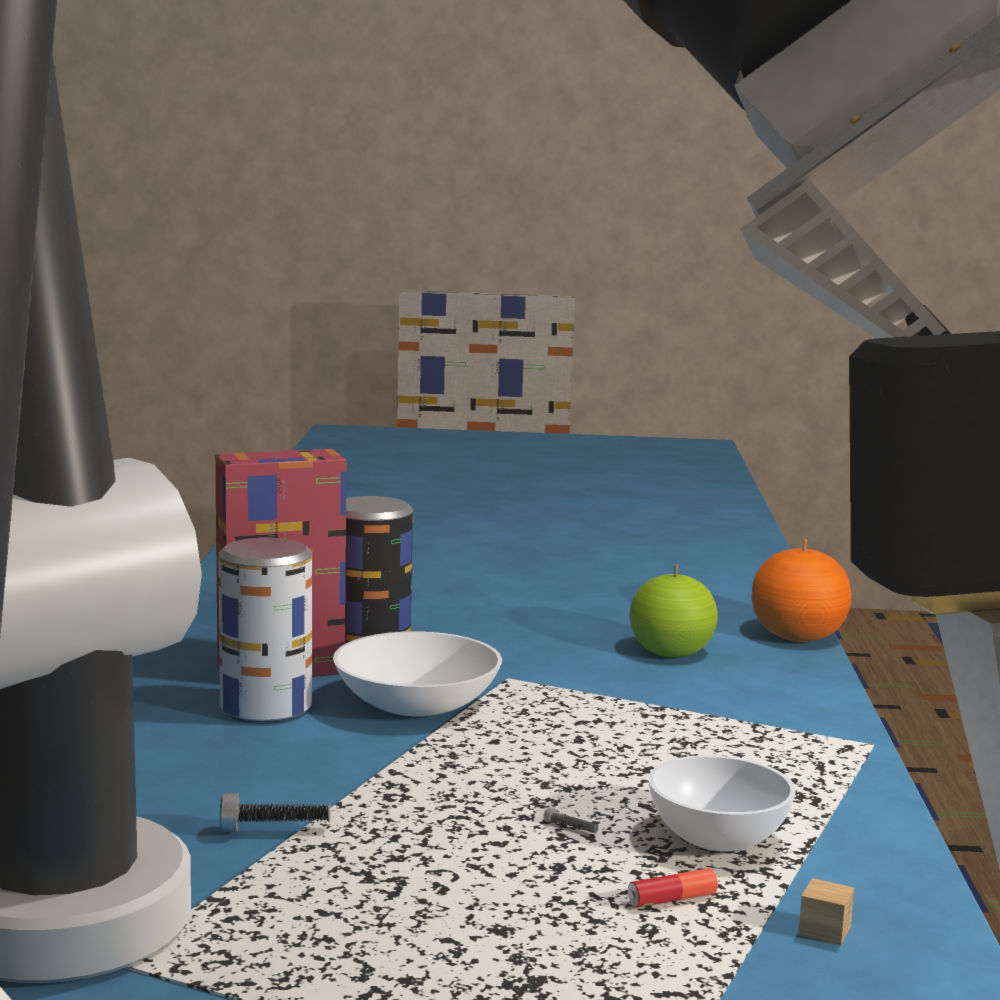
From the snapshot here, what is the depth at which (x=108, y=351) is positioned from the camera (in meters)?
4.175

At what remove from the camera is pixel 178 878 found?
0.836 m

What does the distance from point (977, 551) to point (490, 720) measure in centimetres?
86.4

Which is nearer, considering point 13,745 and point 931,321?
point 931,321

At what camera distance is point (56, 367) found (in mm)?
773

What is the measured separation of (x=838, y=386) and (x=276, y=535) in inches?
120.91

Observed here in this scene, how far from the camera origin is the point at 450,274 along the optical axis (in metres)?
4.075

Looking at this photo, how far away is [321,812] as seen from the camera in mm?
966

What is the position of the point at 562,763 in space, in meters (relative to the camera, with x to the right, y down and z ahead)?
(0.042, 0.178, 1.084)

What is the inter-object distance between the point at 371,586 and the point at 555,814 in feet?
1.081

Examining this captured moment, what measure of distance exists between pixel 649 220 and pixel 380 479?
225.9 cm

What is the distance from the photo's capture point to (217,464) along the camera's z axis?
47.52 inches

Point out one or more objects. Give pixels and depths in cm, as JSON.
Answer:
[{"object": "battery", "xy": [672, 887], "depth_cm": 89.0}, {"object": "can", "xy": [378, 566], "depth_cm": 125.9}]

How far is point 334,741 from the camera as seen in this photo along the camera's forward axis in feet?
3.658

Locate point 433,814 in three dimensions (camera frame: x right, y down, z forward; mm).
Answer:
(-41, 196, 999)

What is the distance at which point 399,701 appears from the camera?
1.131m

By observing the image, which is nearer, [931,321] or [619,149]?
[931,321]

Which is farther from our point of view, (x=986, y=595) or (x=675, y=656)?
(x=675, y=656)
